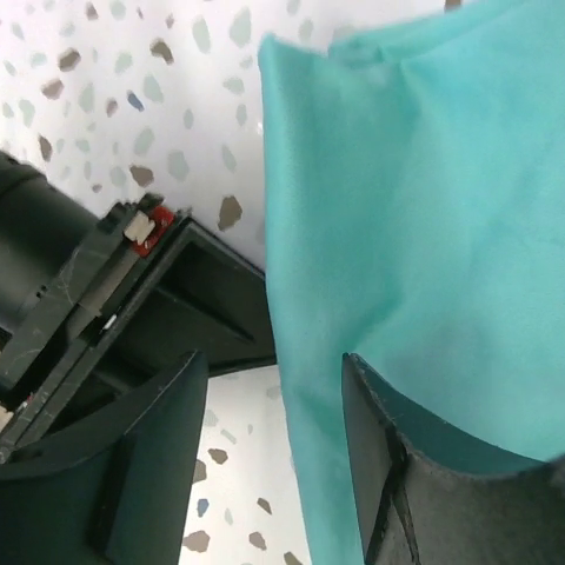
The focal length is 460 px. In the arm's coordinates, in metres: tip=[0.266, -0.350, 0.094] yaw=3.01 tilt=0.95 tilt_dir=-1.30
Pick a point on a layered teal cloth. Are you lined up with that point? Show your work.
Layered teal cloth: at (467, 161)
Going straight down, the gripper lands at: (359, 338)
Offset right in the picture ≈ 0.049 m
Offset up in the picture ≈ 0.080 m
Picture right, in the arm's axes = (cos(yaw), sin(yaw)) = (cos(3.01), sin(3.01)) = (-0.991, 0.131)
Picture up, in the arm's axes = (-sin(yaw), cos(yaw)) = (-0.131, -0.991)
Move = offset right * picture right + offset up * picture up = 0.049 * (-0.991, 0.131) + 0.080 * (-0.131, -0.991) = (-0.059, -0.073) m
Goal = tip + move = (0.266, -0.350) + (-0.059, -0.073) = (0.207, -0.423) m
Length of the move = sqrt((-0.059)^2 + (-0.073)^2) = 0.094 m
Lined up (within 0.02 m)? 0.094 >= 0.02, so no
